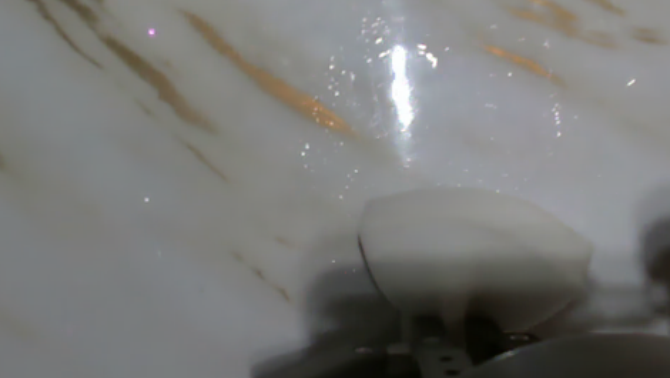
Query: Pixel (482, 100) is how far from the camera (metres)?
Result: 0.218
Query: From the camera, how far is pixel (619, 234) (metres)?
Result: 0.215
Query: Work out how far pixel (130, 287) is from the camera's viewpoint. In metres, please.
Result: 0.226
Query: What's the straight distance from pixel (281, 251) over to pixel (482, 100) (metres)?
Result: 0.086
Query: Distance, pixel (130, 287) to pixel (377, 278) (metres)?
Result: 0.086
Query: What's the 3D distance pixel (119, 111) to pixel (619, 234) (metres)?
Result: 0.176
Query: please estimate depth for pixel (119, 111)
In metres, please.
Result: 0.226
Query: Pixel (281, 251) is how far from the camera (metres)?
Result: 0.223
